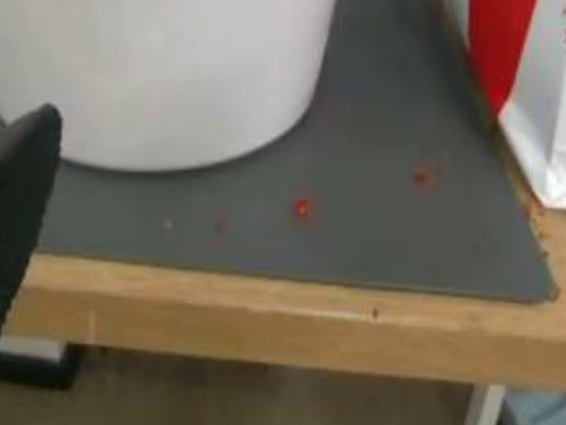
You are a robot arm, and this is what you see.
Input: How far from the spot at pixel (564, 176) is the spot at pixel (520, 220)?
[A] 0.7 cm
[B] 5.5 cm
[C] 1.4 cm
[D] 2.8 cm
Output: [D] 2.8 cm
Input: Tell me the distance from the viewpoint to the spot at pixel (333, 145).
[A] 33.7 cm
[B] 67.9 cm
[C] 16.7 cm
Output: [A] 33.7 cm
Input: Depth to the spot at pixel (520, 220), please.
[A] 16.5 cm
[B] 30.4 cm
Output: [B] 30.4 cm
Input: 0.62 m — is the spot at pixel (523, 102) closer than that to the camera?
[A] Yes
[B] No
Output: [A] Yes
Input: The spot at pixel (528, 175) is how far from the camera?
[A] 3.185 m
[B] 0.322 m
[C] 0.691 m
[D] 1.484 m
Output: [B] 0.322 m
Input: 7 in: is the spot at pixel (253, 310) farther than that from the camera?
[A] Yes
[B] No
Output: [A] Yes
